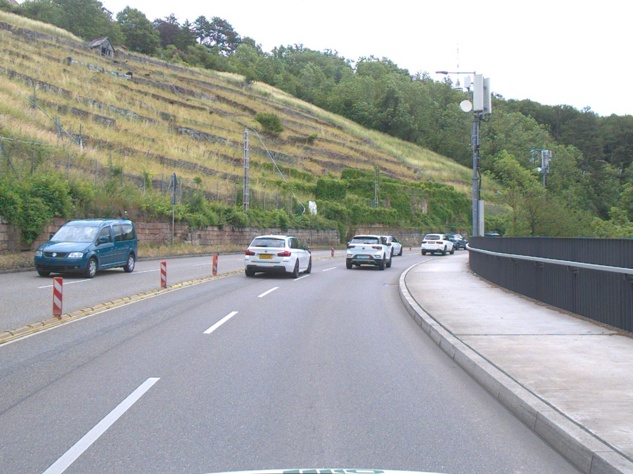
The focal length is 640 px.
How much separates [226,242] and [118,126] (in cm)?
2015

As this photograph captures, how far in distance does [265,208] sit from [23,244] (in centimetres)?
2982

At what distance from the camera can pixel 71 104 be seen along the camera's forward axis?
5777 cm

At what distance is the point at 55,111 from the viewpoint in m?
50.7

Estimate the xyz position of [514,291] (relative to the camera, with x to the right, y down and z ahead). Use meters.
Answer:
(4.81, 1.27, 15.69)

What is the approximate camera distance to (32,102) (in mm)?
46588

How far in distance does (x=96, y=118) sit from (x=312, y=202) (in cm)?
2036

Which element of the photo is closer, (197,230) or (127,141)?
(197,230)

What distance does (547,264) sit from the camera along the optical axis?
13.2m

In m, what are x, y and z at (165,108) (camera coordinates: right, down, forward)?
(-16.98, -13.76, 71.23)

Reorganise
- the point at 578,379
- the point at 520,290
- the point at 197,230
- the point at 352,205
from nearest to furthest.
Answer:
the point at 578,379 < the point at 520,290 < the point at 197,230 < the point at 352,205

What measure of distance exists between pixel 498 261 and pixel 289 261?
7024 mm

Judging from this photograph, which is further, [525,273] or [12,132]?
[12,132]

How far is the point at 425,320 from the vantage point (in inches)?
442

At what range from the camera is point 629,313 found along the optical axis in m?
9.38

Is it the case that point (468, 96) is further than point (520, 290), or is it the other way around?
point (468, 96)

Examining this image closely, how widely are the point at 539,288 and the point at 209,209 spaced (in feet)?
99.0

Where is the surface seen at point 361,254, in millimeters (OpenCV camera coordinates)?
(1993, 767, 28651)

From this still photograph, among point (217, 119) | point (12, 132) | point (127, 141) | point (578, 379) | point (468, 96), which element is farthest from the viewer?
point (217, 119)

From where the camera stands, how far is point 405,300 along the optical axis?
15404 mm

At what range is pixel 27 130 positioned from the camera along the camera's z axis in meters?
32.8

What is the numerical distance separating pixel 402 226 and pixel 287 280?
186ft

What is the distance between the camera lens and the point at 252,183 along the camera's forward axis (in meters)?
57.3
